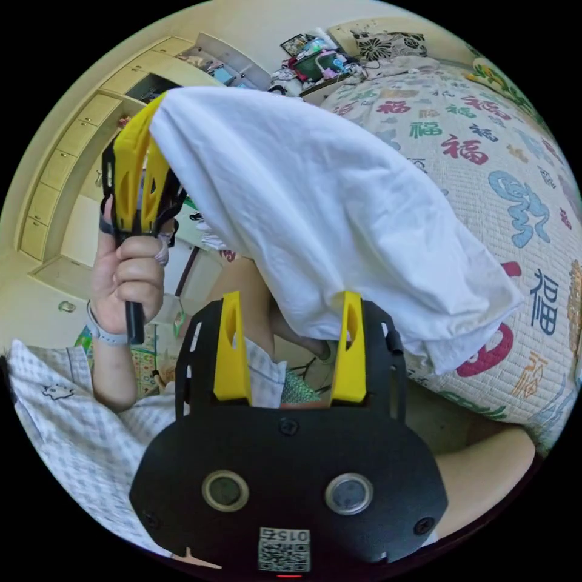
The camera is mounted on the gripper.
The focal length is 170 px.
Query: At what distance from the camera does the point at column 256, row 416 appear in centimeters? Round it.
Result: 5
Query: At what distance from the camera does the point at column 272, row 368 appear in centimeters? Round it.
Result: 26
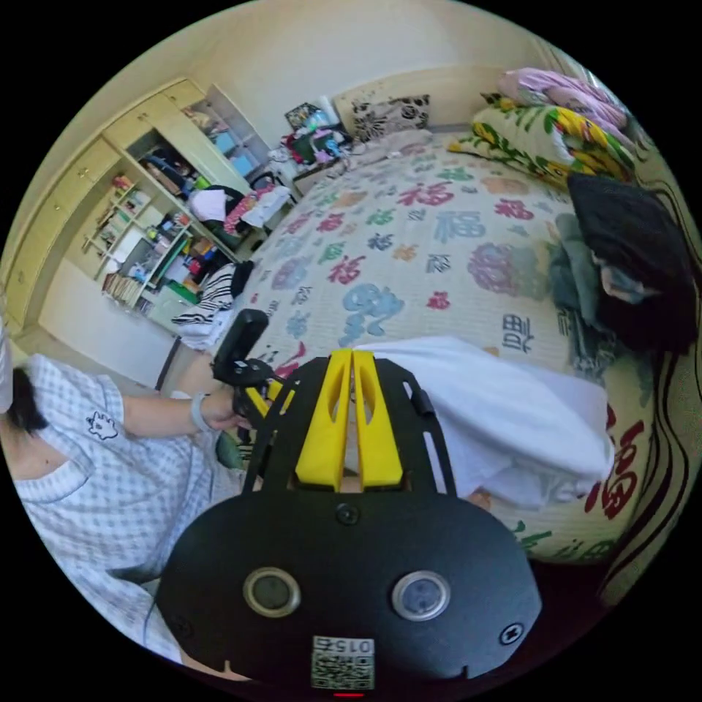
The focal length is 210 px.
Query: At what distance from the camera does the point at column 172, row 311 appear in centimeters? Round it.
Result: 157
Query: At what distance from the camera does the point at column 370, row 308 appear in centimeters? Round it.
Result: 42
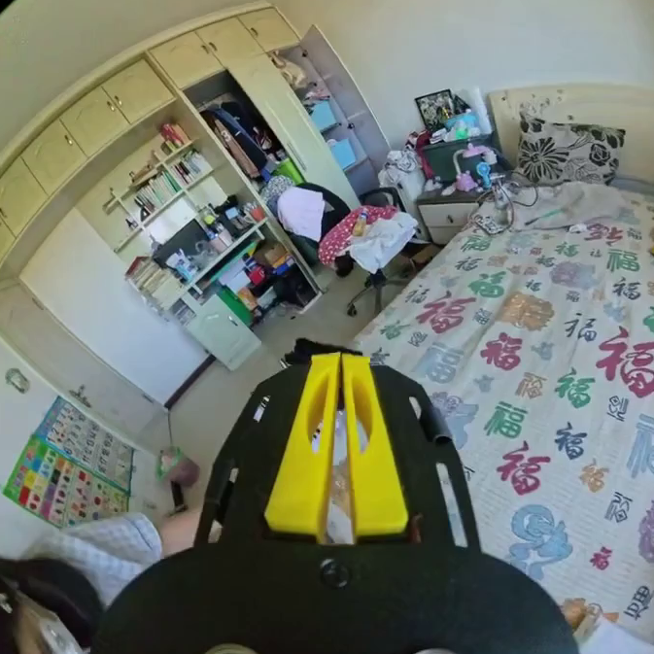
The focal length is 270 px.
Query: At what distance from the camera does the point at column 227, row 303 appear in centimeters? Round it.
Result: 215
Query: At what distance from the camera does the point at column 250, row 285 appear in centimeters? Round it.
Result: 240
